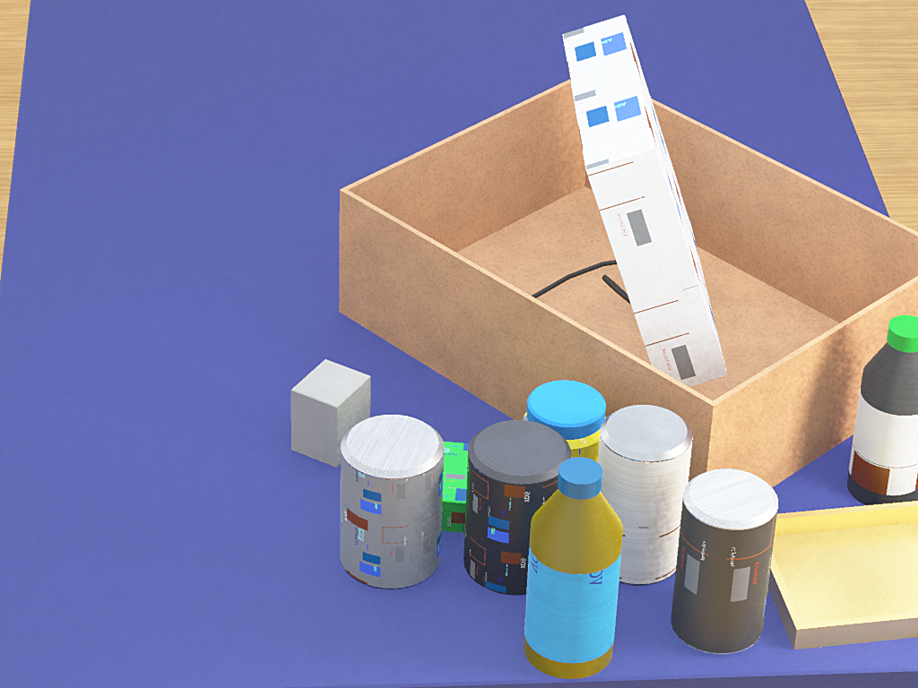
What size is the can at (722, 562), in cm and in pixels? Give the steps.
True size ≈ 13.3 cm
Endpoints: (711, 653), (734, 469)
Size in pixels = √((734 − 711)² + (653 − 469)²) = 185 px
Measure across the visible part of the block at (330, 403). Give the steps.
True size ≈ 7.4 cm
Endpoints: (310, 456), (345, 366)
Size in pixels = √((345 − 310)² + (456 − 366)²) = 97 px
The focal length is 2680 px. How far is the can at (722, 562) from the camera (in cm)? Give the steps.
Distance from the camera = focal length × true size ÷ size in pixels = 2680 × 13.3 ÷ 185 = 192.7 cm
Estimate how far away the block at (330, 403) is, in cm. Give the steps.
Distance from the camera = focal length × true size ÷ size in pixels = 2680 × 7.4 ÷ 97 = 204.5 cm
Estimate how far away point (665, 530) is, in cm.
193.7
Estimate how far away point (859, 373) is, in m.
2.09
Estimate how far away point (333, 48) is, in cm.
261.4
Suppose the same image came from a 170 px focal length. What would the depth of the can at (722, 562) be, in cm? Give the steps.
Distance from the camera = focal length × true size ÷ size in pixels = 170 × 13.3 ÷ 185 = 12.2 cm
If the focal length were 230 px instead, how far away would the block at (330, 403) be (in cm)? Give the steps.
Distance from the camera = focal length × true size ÷ size in pixels = 230 × 7.4 ÷ 97 = 17.5 cm
